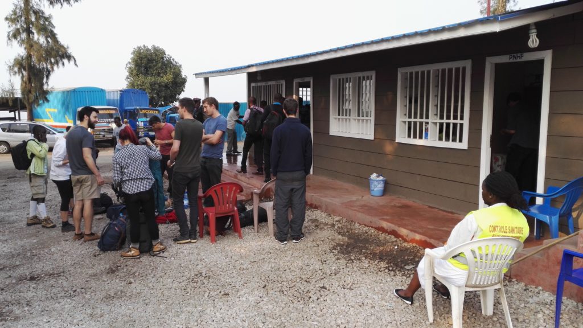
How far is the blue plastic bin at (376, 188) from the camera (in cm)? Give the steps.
Edge pixels: (377, 177), (377, 196)
Physical span ≈ 31.3 cm
Span in the image = 196 - 177 = 19 px
Focal length ≈ 430 px
Distance from the camera = focal length * physical span / span in the image = 430 * 31.3 / 19 = 708.4 cm
